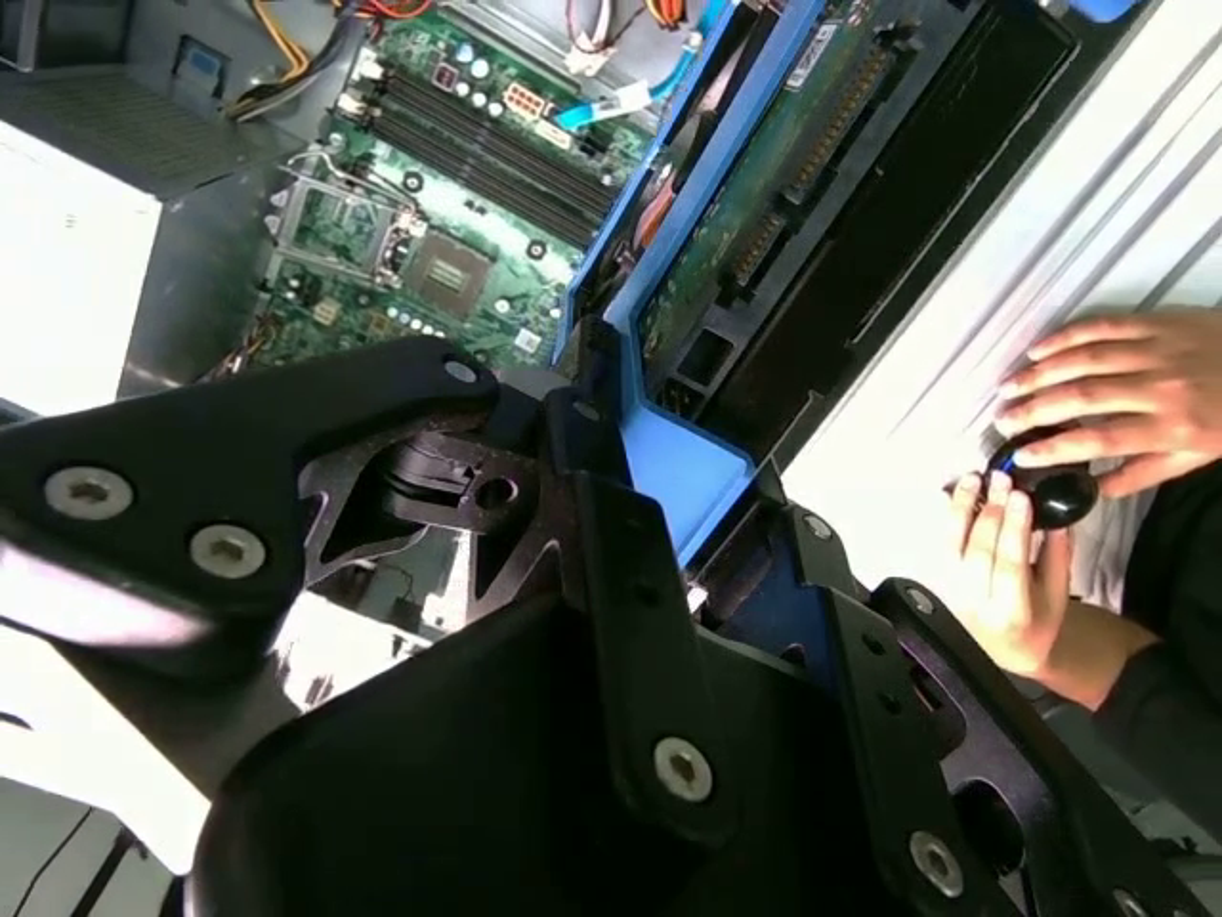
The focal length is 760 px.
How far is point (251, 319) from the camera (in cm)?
44.2
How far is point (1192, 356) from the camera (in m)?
0.42
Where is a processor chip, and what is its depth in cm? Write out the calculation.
Location: (447, 276)
Edge pixels: (415, 257), (481, 291)
Size in pixels = √((481 − 415)² + (291 − 257)²) = 74 px
True size ≈ 4.1 cm
Depth = focal length × true size ÷ size in pixels = 760 × 4.1 ÷ 74 = 42.1 cm
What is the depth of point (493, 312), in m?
0.44
